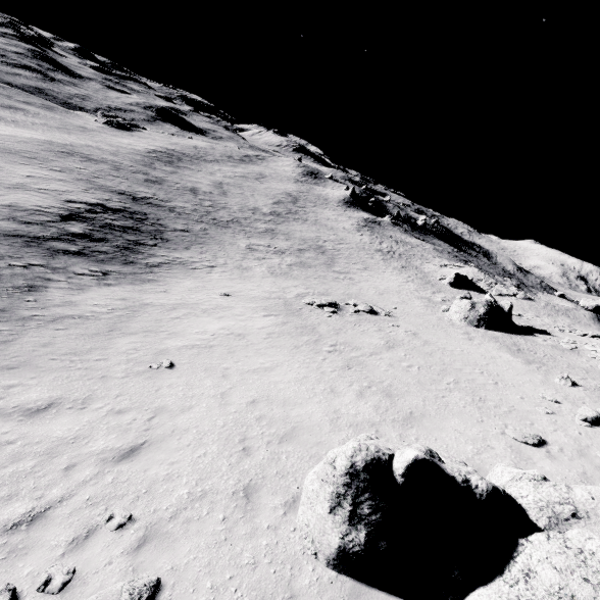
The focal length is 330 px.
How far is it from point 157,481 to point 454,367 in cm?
1437

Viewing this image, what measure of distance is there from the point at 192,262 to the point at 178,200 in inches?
960

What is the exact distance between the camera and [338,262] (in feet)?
159

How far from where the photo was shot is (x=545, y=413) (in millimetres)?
12851

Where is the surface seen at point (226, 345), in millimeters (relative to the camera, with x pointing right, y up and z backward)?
(-3568, -2191, -15696)

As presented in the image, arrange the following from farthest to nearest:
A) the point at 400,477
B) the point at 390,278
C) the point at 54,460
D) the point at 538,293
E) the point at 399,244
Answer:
the point at 399,244 > the point at 538,293 > the point at 390,278 > the point at 54,460 > the point at 400,477

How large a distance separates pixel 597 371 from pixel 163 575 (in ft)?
75.5

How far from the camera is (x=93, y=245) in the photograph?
24.6 metres

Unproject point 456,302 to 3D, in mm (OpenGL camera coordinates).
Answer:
(13261, -222, -27700)

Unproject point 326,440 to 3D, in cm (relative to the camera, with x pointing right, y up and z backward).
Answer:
(78, -423, -979)

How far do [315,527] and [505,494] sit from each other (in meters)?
3.71

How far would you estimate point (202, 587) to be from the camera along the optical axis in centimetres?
566

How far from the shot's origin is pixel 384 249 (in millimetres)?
62399

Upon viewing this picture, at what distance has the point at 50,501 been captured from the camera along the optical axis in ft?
22.4

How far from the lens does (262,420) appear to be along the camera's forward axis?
34.0 ft

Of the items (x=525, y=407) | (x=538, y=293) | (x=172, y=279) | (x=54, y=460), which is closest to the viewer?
(x=54, y=460)

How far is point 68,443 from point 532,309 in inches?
1930

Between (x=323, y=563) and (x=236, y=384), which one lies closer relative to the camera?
(x=323, y=563)

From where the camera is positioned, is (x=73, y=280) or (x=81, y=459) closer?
(x=81, y=459)

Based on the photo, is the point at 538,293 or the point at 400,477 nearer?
the point at 400,477

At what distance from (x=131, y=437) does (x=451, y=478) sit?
8.01 m

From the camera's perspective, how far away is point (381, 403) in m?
12.1

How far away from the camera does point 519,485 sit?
6.55 m
